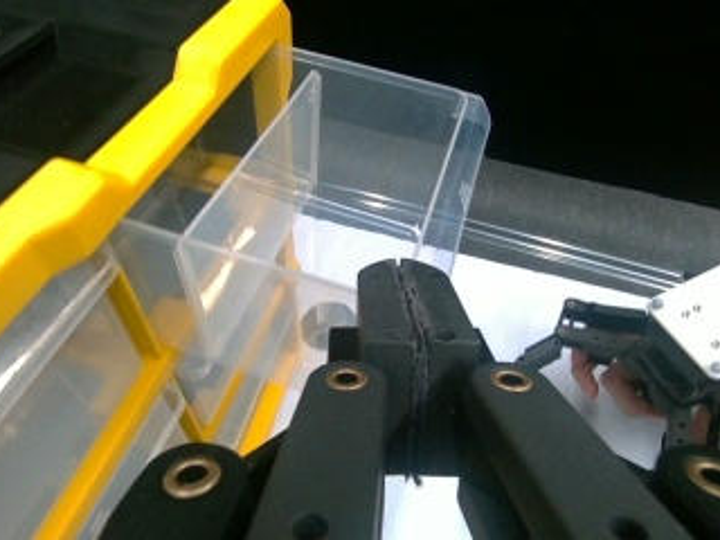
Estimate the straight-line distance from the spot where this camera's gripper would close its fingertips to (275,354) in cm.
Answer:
8.2

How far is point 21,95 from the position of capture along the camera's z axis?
6.37 inches

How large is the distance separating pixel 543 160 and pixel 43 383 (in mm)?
1533

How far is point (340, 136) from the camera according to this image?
0.240 metres

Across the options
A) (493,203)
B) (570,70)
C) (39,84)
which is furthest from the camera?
(493,203)

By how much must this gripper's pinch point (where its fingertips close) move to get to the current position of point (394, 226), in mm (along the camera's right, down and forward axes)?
(11, -32, 157)

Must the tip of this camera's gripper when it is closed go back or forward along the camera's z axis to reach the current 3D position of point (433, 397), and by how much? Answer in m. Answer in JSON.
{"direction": "back", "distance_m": 0.031}

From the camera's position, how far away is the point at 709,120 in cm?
123.2

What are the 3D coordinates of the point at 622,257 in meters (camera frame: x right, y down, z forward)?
(0.802, -0.038, 1.495)

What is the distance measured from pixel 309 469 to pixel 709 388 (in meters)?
0.335

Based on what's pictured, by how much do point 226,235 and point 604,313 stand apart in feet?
0.968

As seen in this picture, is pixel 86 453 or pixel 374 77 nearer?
pixel 86 453

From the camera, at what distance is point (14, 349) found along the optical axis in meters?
0.120

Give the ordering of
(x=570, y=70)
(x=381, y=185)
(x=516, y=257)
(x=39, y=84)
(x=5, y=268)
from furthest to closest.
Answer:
(x=516, y=257), (x=570, y=70), (x=381, y=185), (x=39, y=84), (x=5, y=268)

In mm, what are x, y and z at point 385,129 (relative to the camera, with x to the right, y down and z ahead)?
(12, -66, 228)

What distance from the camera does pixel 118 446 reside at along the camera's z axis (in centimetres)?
18.3

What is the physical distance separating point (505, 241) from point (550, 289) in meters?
1.007

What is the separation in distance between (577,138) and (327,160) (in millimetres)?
1335

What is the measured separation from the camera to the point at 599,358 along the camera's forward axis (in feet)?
1.183

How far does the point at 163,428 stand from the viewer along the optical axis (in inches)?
8.25

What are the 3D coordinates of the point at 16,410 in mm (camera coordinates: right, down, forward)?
(-100, 41, 140)

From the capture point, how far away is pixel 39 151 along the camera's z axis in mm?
130

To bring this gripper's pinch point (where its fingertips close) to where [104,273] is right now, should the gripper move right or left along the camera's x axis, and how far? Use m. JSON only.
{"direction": "left", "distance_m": 0.082}

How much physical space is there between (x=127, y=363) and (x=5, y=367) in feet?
0.241

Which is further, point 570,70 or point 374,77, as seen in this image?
point 570,70

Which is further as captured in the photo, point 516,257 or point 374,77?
point 516,257

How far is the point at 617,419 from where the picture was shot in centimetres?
43.0
